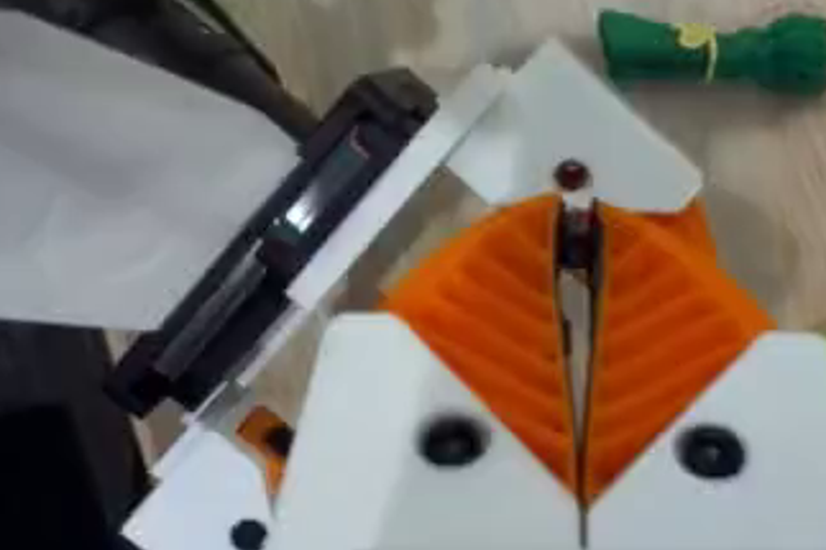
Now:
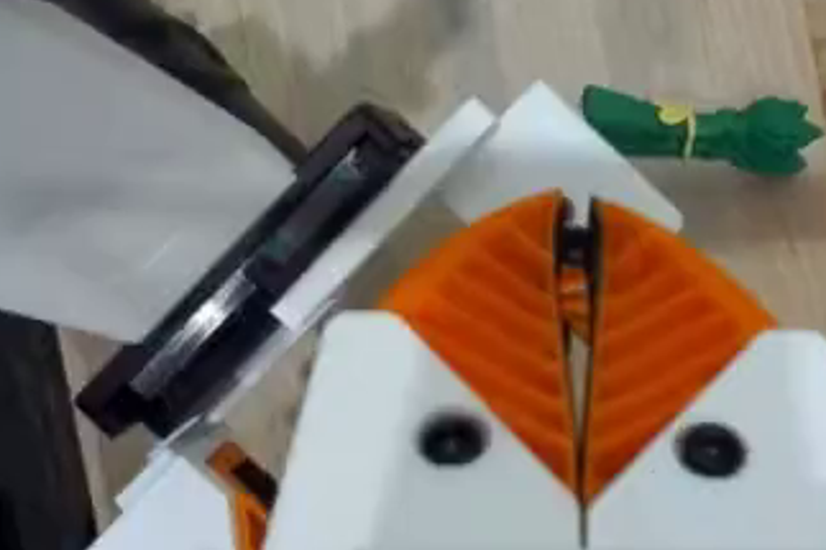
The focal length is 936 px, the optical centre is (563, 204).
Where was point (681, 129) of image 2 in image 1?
[702, 52]
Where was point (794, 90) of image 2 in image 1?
[819, 2]
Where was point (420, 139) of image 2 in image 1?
[428, 104]
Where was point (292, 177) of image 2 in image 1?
[295, 160]
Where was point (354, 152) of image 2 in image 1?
[356, 129]
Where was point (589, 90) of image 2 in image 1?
[605, 15]
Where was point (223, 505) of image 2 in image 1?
[256, 474]
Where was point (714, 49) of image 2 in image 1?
out of view
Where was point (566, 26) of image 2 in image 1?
out of view
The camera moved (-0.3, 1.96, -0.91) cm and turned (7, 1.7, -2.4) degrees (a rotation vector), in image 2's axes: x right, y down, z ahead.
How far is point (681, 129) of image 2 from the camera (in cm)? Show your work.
Same point in image 1: (702, 52)
Lens distortion: small
With the camera's turn undone = (702, 52) rotated by (-7, -1.7, 2.4) degrees = (676, 173)
Disparity in y = 173 - 129 = 44 px
Pixels from centre = 173 - 204 = -31 px
Depth = (focal length × move down - pixels from centre × move ahead) / disparity = (936 × 1.96 - (-31) × (-0.91)) / 44 = (1834.56 - 28.21) / 44 = 1806.35 / 44 = 41.1 cm
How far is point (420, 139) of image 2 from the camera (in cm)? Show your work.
Same point in image 1: (428, 104)
Lens distortion: small
With the camera's turn undone = (428, 104) rotated by (-7, -1.7, 2.4) degrees = (402, 212)
Disparity in y = 212 - 139 = 73 px
Pixels from centre = 212 - 204 = 8 px
Depth = (focal length × move down - pixels from centre × move ahead) / disparity = (936 × 1.96 - 8 × (-0.91)) / 73 = (1834.56 - (-7.28)) / 73 = 1841.84 / 73 = 25.2 cm
